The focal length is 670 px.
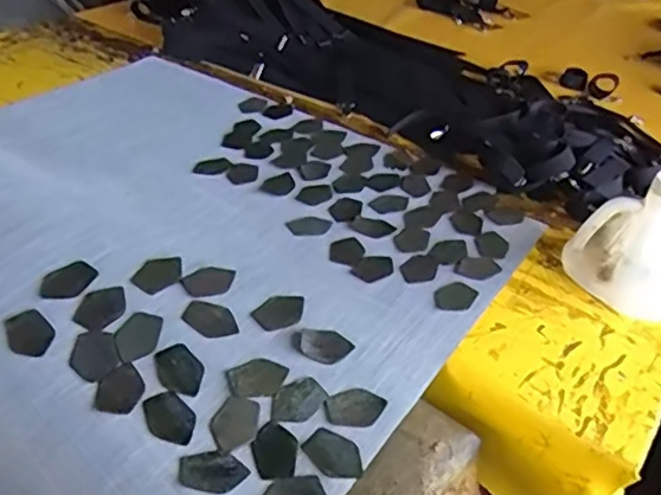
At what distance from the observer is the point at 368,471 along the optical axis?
0.571 m

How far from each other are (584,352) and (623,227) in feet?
0.569

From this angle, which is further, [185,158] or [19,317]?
[185,158]

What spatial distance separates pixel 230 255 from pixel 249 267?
0.029 meters

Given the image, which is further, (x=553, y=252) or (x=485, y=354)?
(x=553, y=252)

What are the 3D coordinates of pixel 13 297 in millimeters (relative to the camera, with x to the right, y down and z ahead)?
(-302, 48, 642)

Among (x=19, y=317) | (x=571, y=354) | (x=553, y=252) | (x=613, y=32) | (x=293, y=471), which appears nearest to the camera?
(x=293, y=471)

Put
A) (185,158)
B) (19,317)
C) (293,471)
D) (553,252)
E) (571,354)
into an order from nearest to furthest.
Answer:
(293,471) < (19,317) < (571,354) < (553,252) < (185,158)

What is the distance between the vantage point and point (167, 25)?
4.021 ft

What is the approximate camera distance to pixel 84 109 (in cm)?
102.8

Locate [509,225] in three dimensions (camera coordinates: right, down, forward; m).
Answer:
(0.233, -0.028, 0.876)

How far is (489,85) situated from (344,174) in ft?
1.438

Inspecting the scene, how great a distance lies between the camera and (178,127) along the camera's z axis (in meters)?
0.986

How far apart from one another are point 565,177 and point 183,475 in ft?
2.115

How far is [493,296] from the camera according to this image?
75.8 centimetres

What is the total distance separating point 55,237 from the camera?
2.326 ft

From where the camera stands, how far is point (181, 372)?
616 millimetres

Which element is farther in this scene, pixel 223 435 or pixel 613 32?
pixel 613 32

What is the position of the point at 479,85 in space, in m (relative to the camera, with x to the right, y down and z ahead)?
(0.268, -0.292, 1.215)

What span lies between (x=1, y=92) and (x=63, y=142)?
0.208 m

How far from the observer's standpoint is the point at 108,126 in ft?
3.251

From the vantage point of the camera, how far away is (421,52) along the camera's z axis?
1297 millimetres

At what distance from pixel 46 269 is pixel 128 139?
342 mm
